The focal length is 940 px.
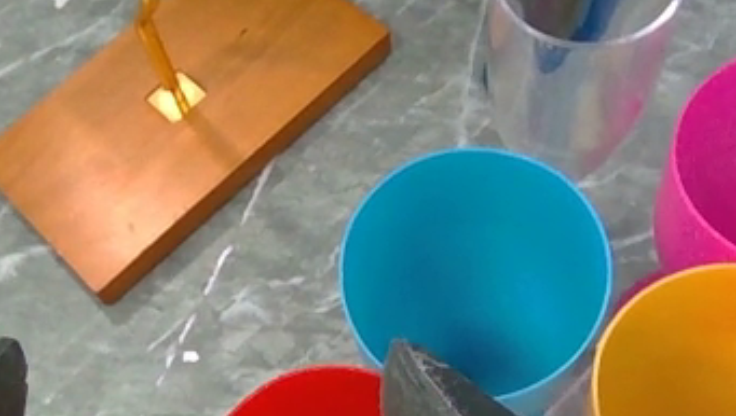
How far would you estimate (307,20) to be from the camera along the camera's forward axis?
522mm

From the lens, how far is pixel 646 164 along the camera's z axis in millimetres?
488

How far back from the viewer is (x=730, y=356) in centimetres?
31.3

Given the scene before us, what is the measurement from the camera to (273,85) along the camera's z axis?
50.5cm

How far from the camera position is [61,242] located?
0.470m

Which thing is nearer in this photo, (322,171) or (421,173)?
(421,173)

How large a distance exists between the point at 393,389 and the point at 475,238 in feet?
0.672

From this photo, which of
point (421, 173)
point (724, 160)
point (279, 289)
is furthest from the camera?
point (279, 289)

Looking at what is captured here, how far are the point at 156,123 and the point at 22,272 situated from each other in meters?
0.109

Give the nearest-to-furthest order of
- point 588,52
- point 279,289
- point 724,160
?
1. point 588,52
2. point 724,160
3. point 279,289

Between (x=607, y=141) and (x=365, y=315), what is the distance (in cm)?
9.9

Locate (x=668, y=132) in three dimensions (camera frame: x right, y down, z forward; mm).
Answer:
(147, -37, 494)

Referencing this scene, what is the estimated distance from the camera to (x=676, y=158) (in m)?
0.322

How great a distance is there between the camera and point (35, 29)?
0.564 metres

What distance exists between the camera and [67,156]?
1.621 feet

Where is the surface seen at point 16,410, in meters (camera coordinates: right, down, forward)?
(-0.057, 0.033, 0.145)

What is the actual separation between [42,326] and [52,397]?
1.58 inches

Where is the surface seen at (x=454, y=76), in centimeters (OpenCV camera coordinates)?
(4.4, -7.1, 52.2)

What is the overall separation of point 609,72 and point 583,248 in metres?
0.056

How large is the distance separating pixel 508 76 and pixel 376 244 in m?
0.068

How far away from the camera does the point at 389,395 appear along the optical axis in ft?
0.464

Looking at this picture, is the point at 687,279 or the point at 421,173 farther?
the point at 421,173
